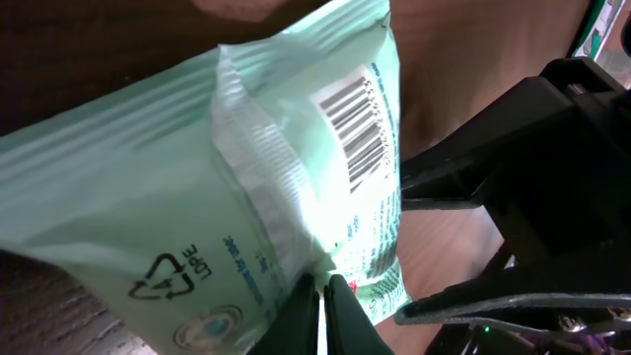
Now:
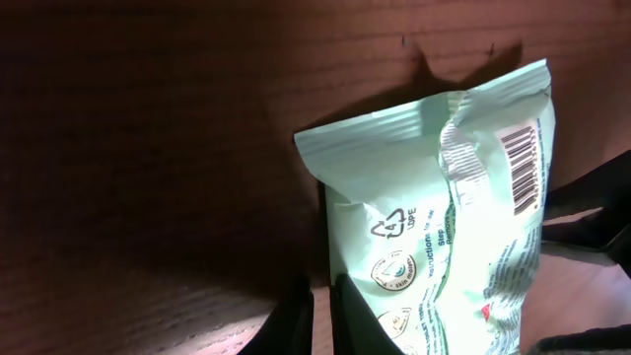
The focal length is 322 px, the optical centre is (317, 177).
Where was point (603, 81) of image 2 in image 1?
[469, 28]
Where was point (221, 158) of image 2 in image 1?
out of view
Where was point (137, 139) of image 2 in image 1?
out of view
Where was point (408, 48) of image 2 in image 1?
out of view
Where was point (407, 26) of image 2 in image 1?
out of view
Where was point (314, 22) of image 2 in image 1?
out of view
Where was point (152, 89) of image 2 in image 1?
out of view
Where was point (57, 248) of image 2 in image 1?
out of view
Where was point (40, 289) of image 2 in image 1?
out of view
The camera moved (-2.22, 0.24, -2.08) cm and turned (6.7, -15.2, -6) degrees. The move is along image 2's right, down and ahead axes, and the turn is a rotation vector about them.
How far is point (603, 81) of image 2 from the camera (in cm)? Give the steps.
In image 1: (469, 28)
Lens distortion: small
Corrected for the turn = (469, 28) rotated by (-6.7, 15.2, 6) degrees = (596, 72)
Parallax in y = 72 - 81 = -9 px, too small to triangulate
Estimated depth ~ 14.7 cm
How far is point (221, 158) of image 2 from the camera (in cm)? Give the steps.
In image 1: out of view, so can't triangulate
Estimated depth ~ 7.0 cm
